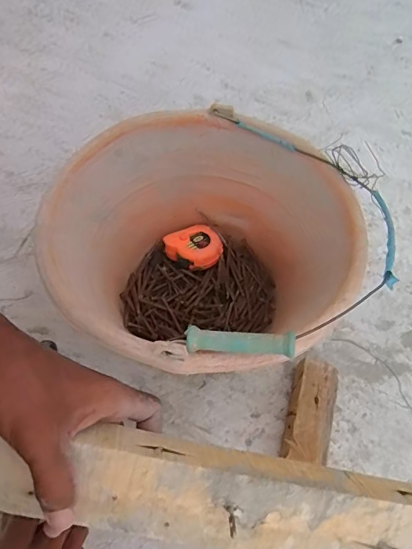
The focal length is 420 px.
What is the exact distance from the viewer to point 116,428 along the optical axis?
1.005ft

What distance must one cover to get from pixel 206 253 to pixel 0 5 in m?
0.641

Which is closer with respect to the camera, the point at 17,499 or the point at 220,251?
the point at 17,499

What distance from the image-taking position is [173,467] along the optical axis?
285 mm

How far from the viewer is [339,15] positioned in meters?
0.783

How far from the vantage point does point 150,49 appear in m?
0.735

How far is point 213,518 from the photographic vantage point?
29.4 cm

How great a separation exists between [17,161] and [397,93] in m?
0.620

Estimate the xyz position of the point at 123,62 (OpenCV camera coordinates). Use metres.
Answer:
(-0.143, -0.366, 0.725)

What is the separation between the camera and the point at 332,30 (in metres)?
0.763

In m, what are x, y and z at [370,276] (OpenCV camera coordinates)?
(0.222, 0.002, 0.568)

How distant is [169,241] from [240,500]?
1.022 ft

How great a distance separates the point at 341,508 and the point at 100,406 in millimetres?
189

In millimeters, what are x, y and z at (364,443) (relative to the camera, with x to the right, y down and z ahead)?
(181, 193, 481)

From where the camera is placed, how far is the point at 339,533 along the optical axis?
30.9 centimetres

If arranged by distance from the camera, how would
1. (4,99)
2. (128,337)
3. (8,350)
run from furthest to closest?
(4,99), (128,337), (8,350)

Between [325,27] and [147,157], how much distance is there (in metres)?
0.536

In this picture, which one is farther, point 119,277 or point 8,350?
point 119,277

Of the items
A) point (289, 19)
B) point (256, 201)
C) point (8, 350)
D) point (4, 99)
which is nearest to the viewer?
point (8, 350)

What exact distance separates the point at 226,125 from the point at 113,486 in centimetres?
33.0

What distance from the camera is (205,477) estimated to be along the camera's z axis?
11.41 inches

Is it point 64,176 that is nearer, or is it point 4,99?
point 64,176

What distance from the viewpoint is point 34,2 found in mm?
762
